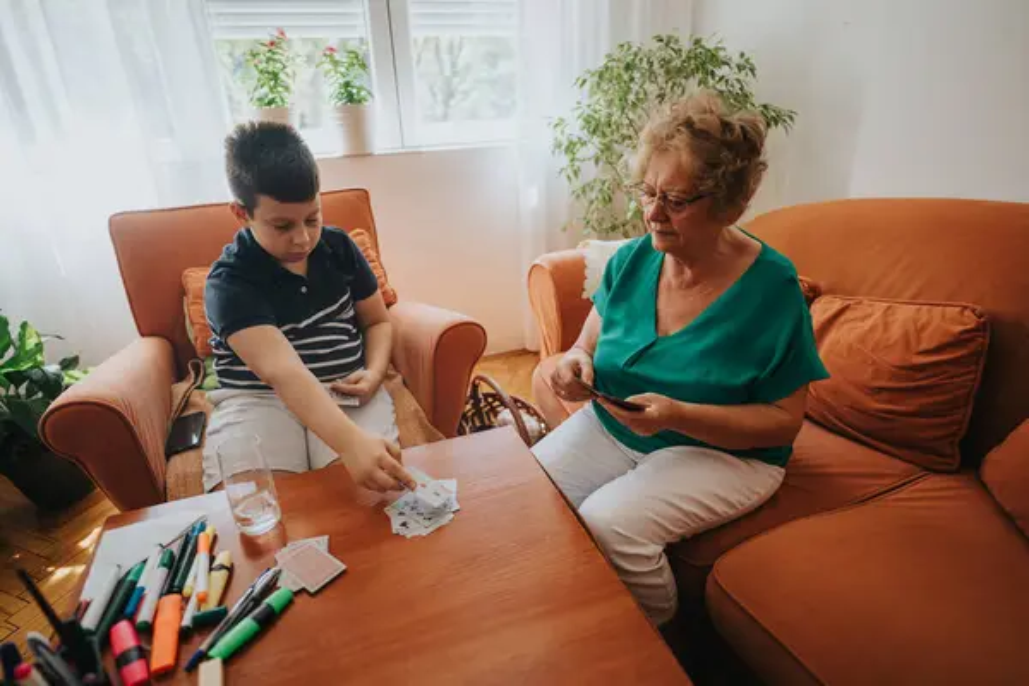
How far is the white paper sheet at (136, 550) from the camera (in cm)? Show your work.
Opposite edges: (81, 600), (200, 512)
True span across the view ≈ 23.0 cm
Span in the image = √((200 - 81)² + (600 - 512)²) = 148 px
Focal length ≈ 570 px
Depth = focal length × true span / span in the image = 570 × 23.0 / 148 = 88.6 cm
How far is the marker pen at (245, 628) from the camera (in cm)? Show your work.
Opposite edges: (214, 659), (293, 590)
True span across the view ≈ 13.2 cm
Span in the image = √((293 - 214)² + (659 - 590)²) = 105 px
Depth = focal length × true span / span in the image = 570 × 13.2 / 105 = 71.7 cm
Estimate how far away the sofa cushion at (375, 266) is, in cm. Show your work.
Opposite edges: (356, 228), (395, 303)
True span across the view ≈ 26.9 cm
Span in the image = √((395 - 356)² + (303 - 228)²) = 85 px
Depth = focal length × true span / span in the image = 570 × 26.9 / 85 = 180.4 cm
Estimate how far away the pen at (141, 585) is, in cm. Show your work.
Opposite edges: (159, 544), (125, 617)
True span across the view ≈ 10.9 cm
Span in the image = √((159 - 125)² + (617 - 544)²) = 81 px
Depth = focal length × true span / span in the image = 570 × 10.9 / 81 = 76.7 cm
